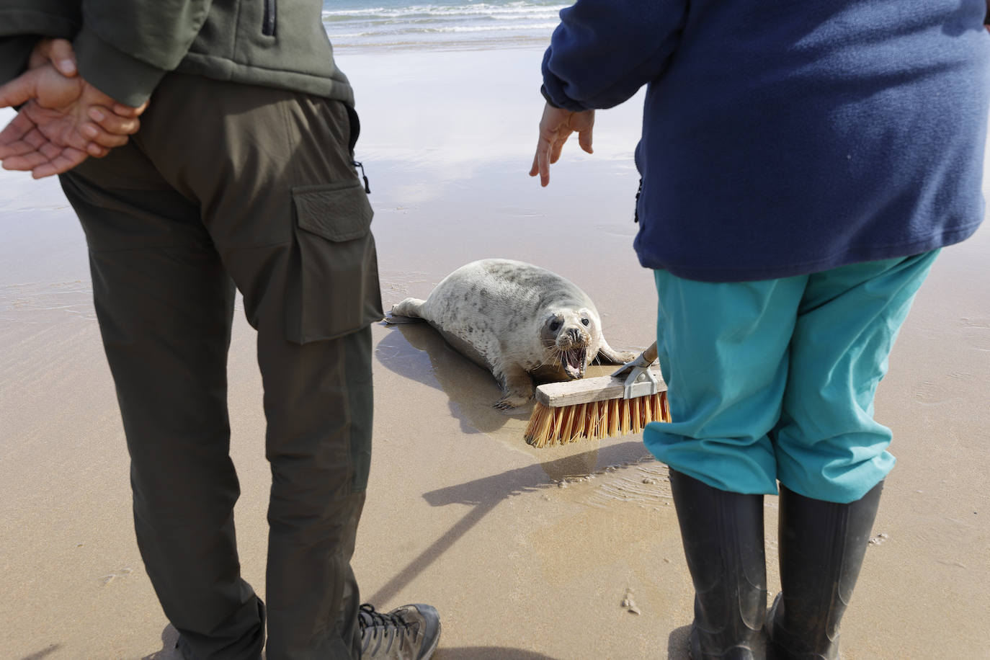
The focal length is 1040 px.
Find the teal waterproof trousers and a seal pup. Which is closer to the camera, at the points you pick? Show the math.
Teal waterproof trousers: pixel (782, 377), depth ≈ 163.2 cm
Seal pup: pixel (515, 325), depth ≈ 312.6 cm
Comparison: 163.2 < 312.6
Answer: teal waterproof trousers
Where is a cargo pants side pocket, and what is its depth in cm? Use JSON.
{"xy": [333, 263], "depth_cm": 158.5}
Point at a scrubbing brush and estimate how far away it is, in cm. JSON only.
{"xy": [600, 405], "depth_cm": 243.6}
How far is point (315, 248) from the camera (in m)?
1.567
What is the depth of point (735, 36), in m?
1.480
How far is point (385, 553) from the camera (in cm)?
216.1
